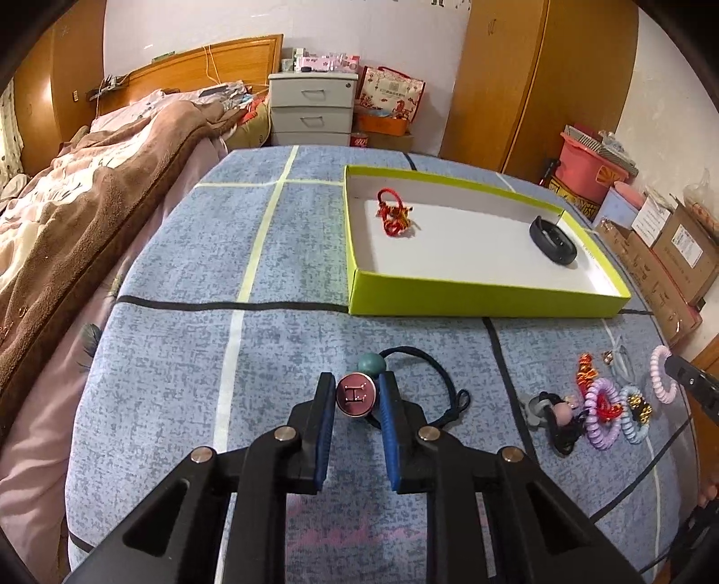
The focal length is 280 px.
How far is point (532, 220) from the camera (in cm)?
26.8
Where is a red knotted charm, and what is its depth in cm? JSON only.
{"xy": [395, 219], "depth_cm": 21.2}
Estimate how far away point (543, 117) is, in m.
0.674
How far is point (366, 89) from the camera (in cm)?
114.4
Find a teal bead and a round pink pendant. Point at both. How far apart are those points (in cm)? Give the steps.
Teal bead: at (370, 364), depth ≈ 13.0 cm
Round pink pendant: at (355, 388), depth ≈ 12.2 cm
Offset in the image plane ≈ 1.2 cm
Depth offset = 13.0 - 12.2 = 0.8 cm
Straight-line distance = sqrt(offset in the image plane^2 + depth offset^2) = sqrt(1.2^2 + 0.8^2) = 1.4 cm
